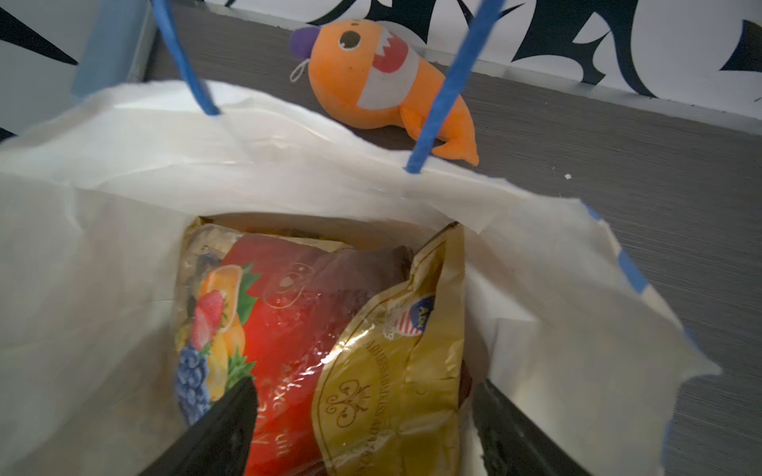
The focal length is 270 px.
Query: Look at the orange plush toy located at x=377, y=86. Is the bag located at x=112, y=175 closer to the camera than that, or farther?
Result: closer
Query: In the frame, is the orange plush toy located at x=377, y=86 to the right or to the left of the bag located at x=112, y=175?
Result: right
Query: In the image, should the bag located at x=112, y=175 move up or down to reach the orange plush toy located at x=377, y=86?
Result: up
